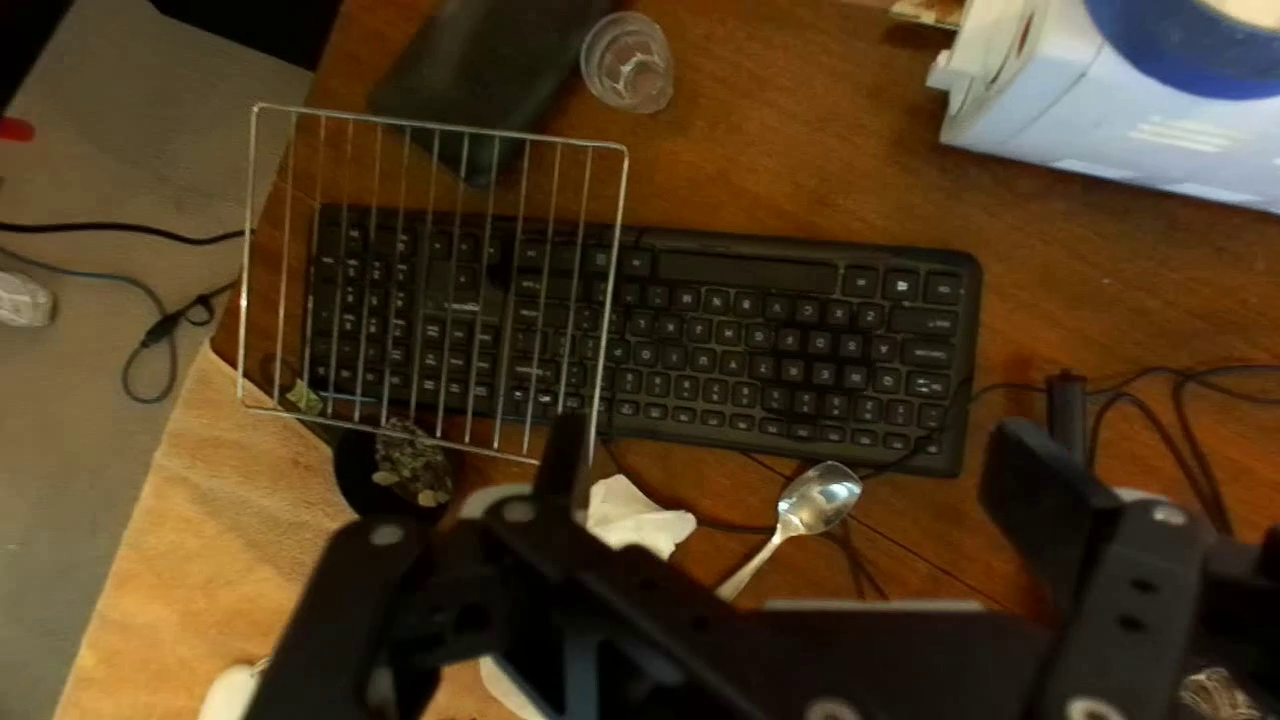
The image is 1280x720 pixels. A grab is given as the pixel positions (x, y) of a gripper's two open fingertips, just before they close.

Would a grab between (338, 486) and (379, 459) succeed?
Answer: Yes

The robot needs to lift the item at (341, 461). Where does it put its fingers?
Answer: [[330, 471], [374, 444]]

